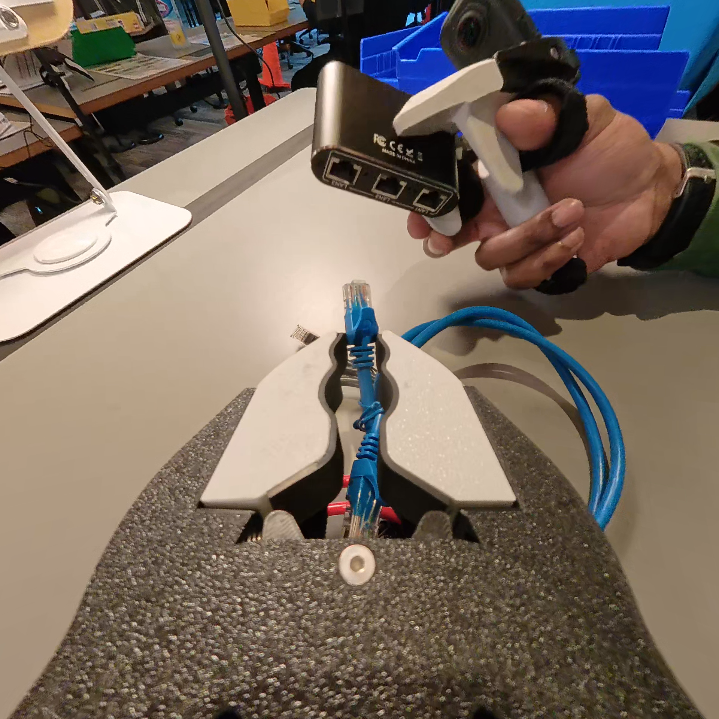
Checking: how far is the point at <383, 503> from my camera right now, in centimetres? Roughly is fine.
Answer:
About 11 cm.
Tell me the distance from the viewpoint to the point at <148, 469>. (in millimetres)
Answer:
190 mm or so.
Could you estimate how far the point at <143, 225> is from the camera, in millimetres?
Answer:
The depth is 350 mm.
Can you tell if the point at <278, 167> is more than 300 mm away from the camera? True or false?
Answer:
true
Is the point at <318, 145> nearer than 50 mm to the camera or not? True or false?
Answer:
false
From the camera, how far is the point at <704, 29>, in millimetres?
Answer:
Close to 502 mm.
